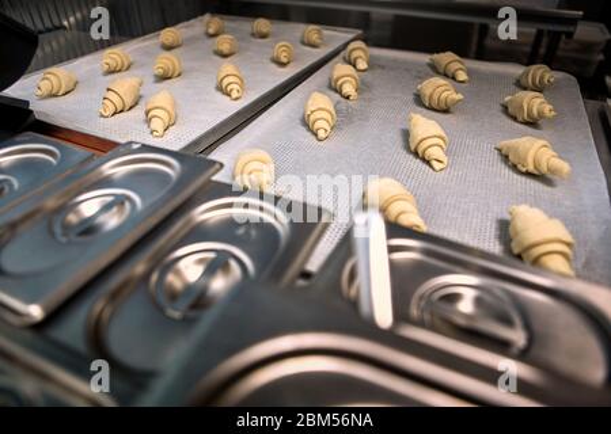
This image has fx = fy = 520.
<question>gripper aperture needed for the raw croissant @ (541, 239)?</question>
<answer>Roughly 2.1in.</answer>
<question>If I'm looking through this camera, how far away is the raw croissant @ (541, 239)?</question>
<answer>Roughly 20.6in.</answer>
